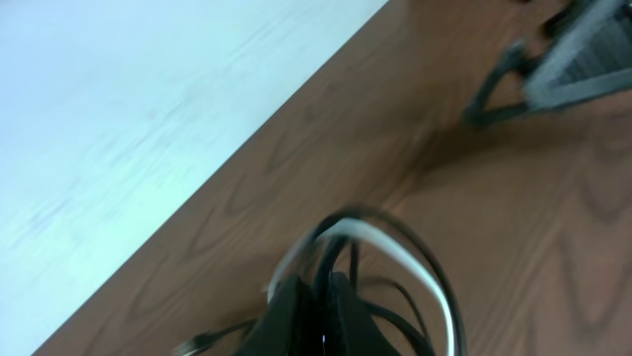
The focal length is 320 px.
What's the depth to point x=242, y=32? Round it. roughly 56 cm
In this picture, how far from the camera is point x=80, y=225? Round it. roughly 46 cm
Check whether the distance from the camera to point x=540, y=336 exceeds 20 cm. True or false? true
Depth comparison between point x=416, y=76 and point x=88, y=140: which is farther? point x=416, y=76
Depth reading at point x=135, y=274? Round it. roughly 50 cm
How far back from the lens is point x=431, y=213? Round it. roughly 43 cm
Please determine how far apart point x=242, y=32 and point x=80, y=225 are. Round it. roughly 40 cm
